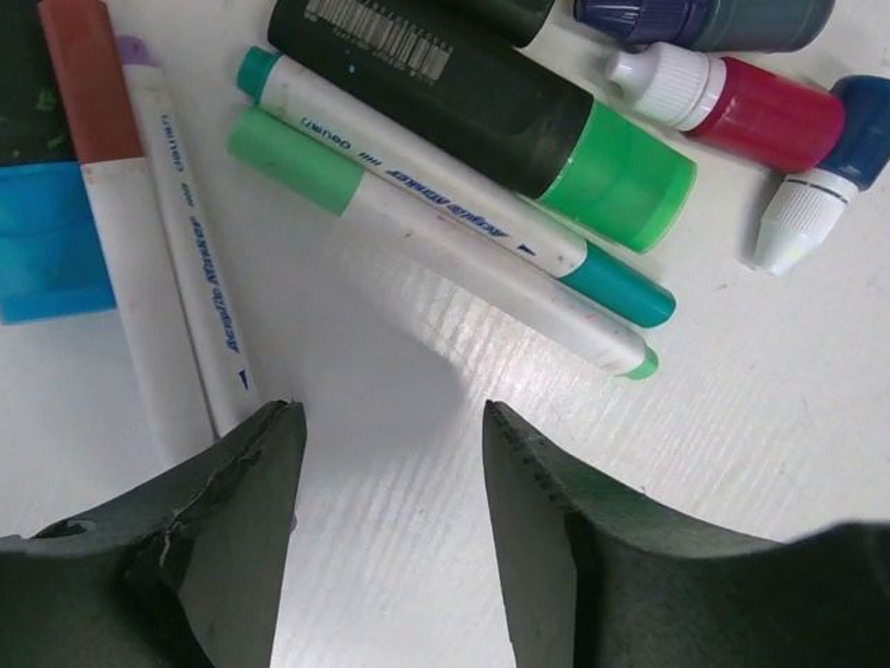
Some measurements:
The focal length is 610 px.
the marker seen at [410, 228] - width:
12mm
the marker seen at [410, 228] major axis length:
121mm
